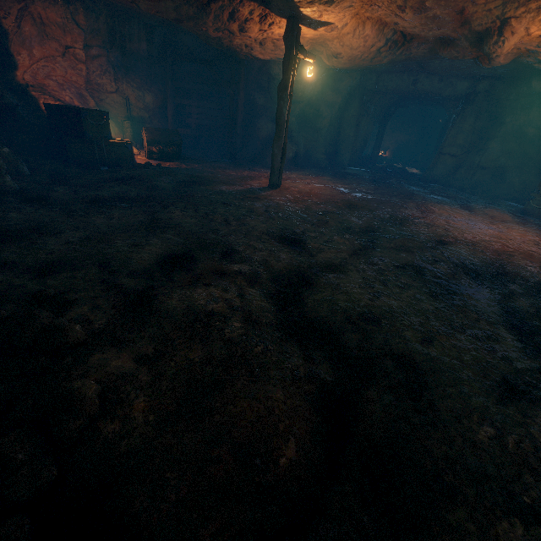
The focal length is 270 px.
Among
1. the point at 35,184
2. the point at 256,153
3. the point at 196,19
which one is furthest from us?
the point at 256,153

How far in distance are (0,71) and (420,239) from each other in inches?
586

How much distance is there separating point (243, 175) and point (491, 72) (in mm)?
11937

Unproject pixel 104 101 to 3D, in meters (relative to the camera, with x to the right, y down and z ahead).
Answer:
(-8.00, -8.12, 13.02)

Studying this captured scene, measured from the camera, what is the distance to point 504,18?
6.87m

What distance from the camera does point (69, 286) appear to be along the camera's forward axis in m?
3.22

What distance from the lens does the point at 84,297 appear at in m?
3.08

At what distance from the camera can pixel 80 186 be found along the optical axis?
7.29 m

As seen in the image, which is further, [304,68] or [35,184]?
[304,68]

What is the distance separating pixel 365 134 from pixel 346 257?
1761 cm

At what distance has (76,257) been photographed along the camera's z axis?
3967 mm

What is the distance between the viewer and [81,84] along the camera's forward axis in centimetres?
1188

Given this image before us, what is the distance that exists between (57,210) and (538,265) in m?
10.4

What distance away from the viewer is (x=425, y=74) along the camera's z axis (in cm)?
1418

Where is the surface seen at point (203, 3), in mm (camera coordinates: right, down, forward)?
(-1815, -7202, 7305)

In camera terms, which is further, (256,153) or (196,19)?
(256,153)

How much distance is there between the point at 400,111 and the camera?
2308 cm

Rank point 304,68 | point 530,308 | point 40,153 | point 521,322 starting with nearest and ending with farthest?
point 521,322 < point 530,308 < point 40,153 < point 304,68

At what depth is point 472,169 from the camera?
14617 mm

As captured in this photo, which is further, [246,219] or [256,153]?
[256,153]

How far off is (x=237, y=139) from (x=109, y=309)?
1321cm

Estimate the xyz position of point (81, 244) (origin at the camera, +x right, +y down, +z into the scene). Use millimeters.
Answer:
(-3121, -426, 4469)

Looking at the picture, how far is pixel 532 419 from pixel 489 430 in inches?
20.6
